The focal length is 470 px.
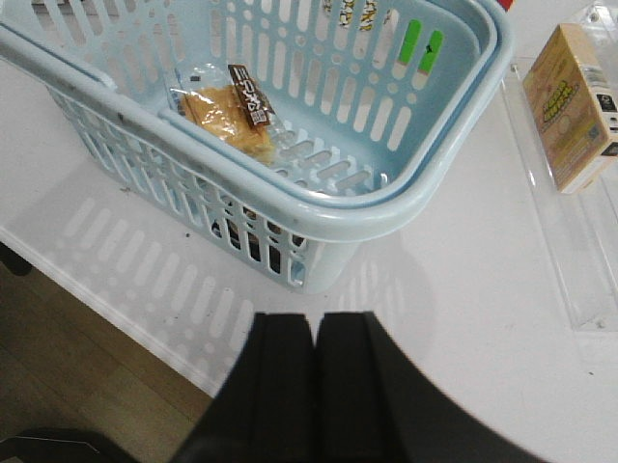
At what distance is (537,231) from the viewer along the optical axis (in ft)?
1.52

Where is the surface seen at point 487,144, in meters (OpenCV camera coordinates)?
(0.195, -0.082, 0.515)

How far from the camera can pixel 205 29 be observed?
0.48 meters

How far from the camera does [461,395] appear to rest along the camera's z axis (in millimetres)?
376

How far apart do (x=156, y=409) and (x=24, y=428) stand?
0.922 feet

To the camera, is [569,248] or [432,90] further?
[569,248]

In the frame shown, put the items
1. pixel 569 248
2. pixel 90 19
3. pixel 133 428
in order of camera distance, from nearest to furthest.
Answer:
1. pixel 90 19
2. pixel 569 248
3. pixel 133 428

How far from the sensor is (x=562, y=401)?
0.38 metres

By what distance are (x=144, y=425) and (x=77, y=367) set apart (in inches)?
8.41

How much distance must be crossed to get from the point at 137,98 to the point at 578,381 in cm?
46.3

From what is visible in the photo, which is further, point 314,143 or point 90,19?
point 314,143

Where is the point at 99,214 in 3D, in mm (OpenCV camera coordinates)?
(-183, -5, 425)

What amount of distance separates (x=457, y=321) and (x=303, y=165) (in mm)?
201

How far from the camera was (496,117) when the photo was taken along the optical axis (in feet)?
1.76

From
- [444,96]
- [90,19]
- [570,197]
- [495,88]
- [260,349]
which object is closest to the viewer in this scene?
[260,349]

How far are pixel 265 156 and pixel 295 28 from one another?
0.12m

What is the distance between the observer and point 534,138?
0.52 meters

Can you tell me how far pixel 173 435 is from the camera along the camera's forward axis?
1068 millimetres

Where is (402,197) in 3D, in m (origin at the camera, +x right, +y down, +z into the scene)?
(0.048, -0.011, 0.237)

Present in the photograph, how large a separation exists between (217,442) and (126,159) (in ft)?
1.12

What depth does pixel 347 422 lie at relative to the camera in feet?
0.25

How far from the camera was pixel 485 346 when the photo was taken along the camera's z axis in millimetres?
398

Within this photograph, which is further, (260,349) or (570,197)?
(570,197)
